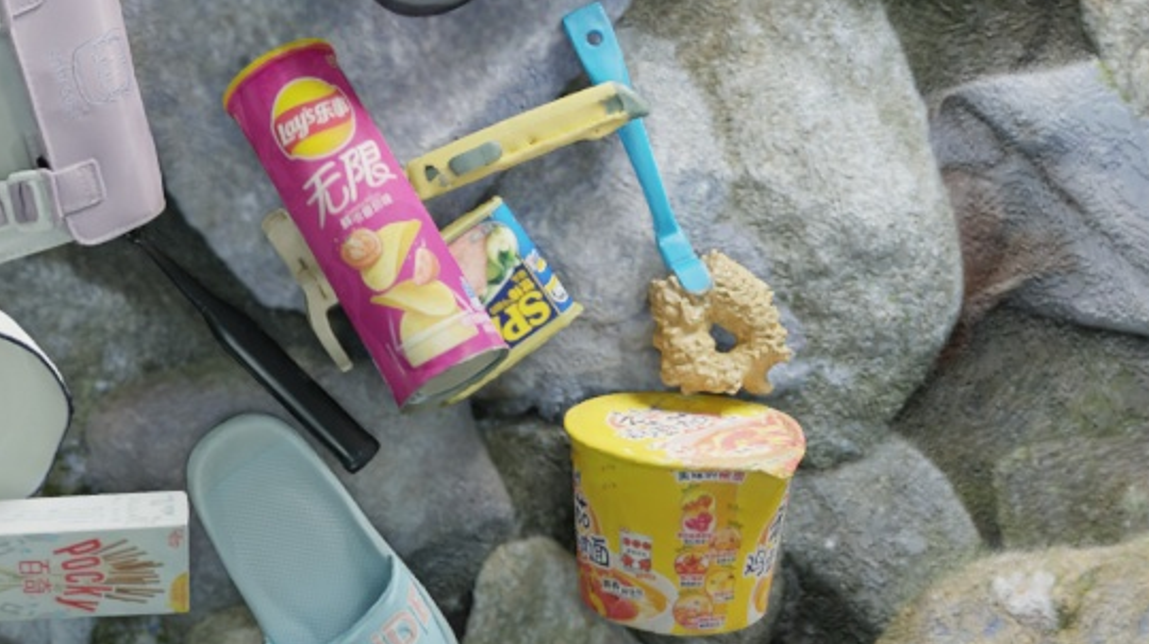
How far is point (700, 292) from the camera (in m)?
1.132
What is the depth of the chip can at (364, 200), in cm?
108.6
